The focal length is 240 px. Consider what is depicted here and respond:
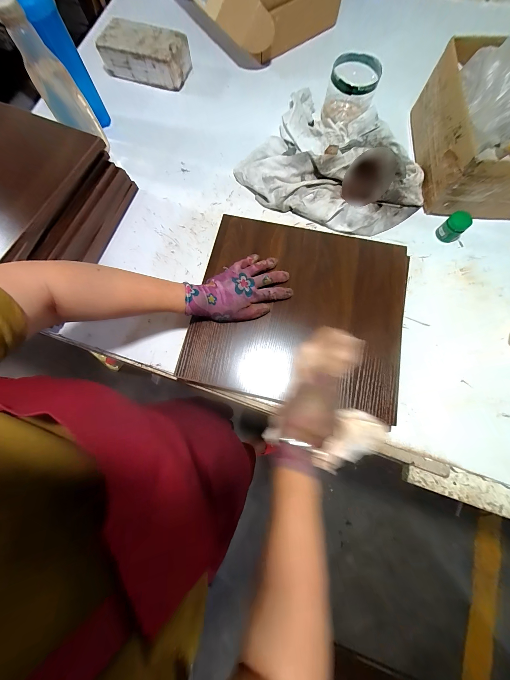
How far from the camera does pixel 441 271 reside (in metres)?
0.487

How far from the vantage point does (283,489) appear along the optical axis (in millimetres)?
300

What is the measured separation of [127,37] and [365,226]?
30.58 inches

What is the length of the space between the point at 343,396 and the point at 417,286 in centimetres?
28.2

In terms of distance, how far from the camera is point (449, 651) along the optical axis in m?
1.007

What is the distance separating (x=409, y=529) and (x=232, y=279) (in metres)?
1.465

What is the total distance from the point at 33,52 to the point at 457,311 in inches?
36.73

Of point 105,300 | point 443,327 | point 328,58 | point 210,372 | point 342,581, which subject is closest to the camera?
point 105,300

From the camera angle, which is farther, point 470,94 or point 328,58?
point 328,58

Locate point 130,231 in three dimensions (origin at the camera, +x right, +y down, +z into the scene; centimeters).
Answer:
(-27.8, -24.2, 52.9)

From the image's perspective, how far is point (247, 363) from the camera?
41.9 cm

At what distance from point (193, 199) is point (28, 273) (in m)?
0.388

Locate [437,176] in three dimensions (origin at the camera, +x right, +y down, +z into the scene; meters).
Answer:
(0.370, -0.331, 0.482)

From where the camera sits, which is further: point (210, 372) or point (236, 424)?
point (236, 424)

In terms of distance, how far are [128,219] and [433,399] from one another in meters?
0.723

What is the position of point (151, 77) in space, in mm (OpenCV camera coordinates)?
(-284, -723, 655)

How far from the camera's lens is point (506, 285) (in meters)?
0.483

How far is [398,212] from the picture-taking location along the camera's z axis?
516 millimetres

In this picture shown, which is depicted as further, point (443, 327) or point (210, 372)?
point (443, 327)

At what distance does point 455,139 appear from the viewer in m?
0.440

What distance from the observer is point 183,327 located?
46.1 centimetres

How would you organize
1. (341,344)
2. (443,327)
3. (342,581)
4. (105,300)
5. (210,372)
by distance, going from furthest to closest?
(342,581) > (443,327) > (210,372) > (341,344) > (105,300)

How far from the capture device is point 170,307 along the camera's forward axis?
1.216 ft
